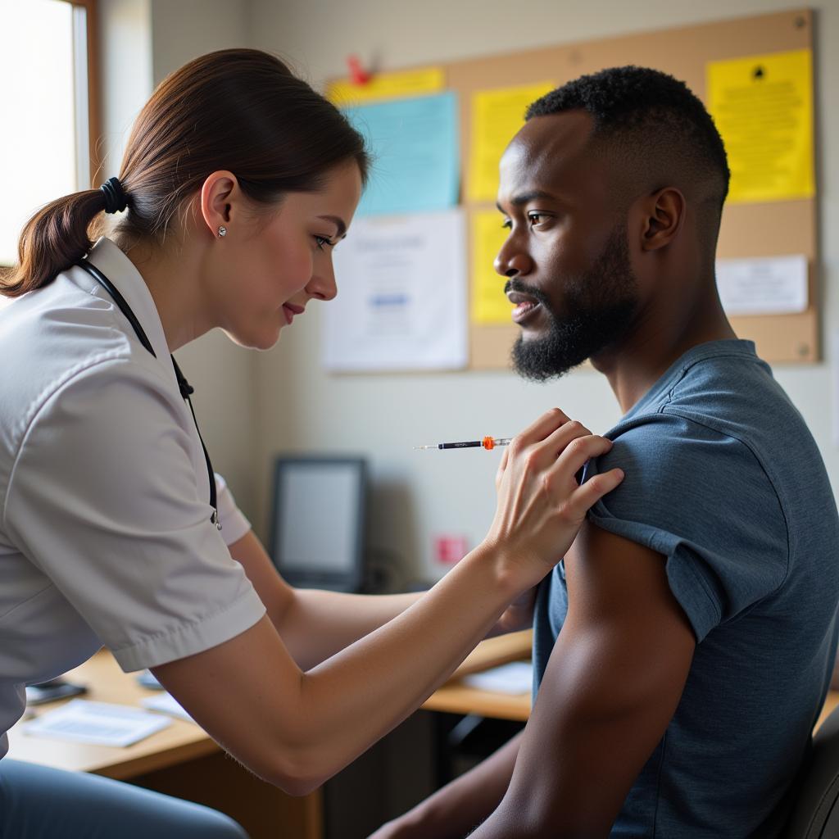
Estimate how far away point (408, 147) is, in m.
2.56
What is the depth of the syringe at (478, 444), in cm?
121.7
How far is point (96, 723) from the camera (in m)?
1.71
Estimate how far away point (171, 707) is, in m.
1.82
